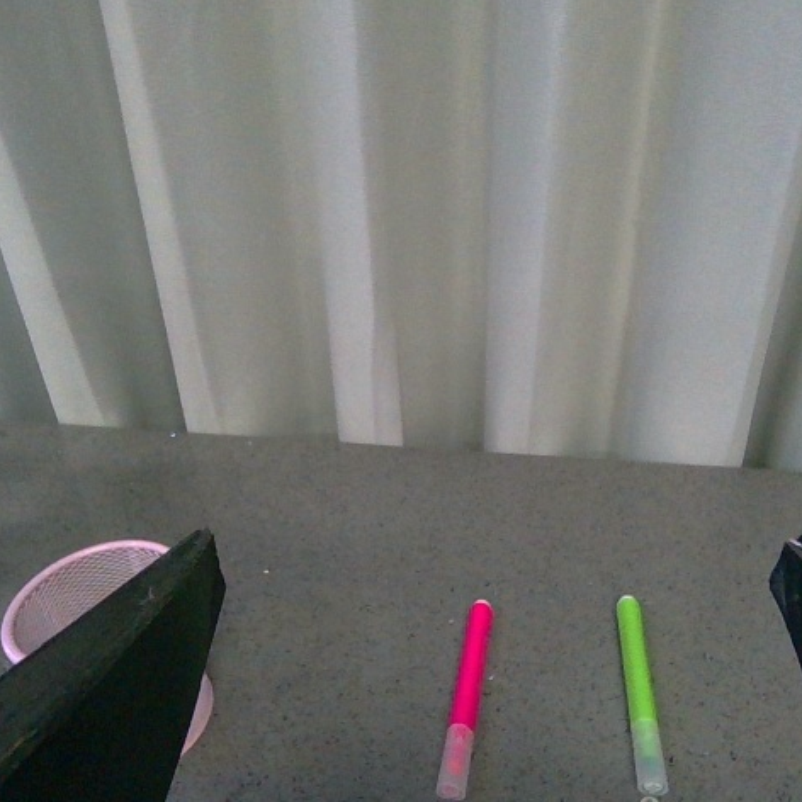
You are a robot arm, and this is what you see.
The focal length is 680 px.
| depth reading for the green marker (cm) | 45.7 |
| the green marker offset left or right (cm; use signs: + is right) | 12.3 |
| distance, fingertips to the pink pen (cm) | 37.0 |
